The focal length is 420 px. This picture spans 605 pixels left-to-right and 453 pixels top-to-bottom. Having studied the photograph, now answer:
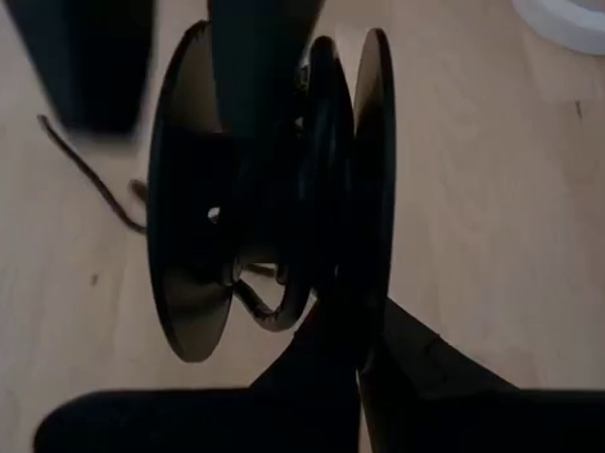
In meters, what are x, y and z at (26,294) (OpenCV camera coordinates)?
(-0.154, 0.038, 0.235)

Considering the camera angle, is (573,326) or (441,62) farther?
(441,62)

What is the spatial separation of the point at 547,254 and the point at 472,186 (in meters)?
0.056

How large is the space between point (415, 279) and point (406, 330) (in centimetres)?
15.6

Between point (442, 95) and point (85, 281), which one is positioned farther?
point (442, 95)

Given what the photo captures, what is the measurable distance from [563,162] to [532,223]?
0.048 meters

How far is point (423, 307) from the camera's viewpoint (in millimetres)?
220

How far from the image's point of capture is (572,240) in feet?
0.748

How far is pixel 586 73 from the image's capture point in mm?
269

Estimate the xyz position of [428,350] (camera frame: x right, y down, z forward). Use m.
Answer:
(0.021, 0.020, 0.067)

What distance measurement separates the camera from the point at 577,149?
24.9 cm

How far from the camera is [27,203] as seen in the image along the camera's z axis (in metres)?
0.258

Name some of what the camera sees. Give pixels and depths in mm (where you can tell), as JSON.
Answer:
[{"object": "cord", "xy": [321, 164]}, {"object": "bench", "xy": [520, 214], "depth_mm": 235}, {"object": "black spool", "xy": [270, 203], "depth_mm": 89}]

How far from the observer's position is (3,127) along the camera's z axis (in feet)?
0.922

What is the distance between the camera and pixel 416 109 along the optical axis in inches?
10.51

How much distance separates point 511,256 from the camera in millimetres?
227

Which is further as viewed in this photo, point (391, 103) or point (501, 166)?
point (501, 166)

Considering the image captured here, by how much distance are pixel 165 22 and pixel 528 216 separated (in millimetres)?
282
